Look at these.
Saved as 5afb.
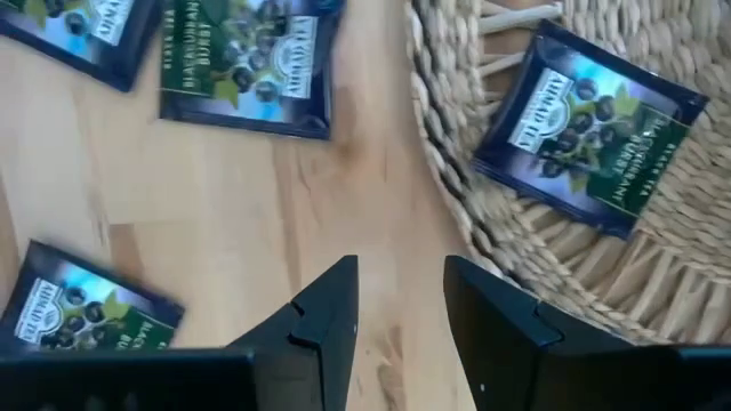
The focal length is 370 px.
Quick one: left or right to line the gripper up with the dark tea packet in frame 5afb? right
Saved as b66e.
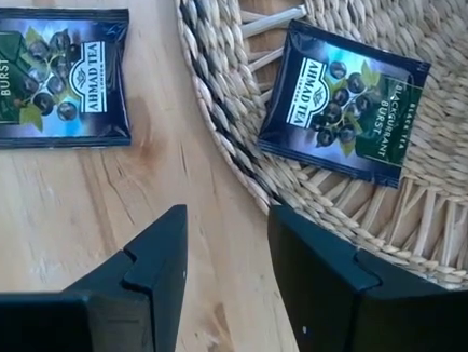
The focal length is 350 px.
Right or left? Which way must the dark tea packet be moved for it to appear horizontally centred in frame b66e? left
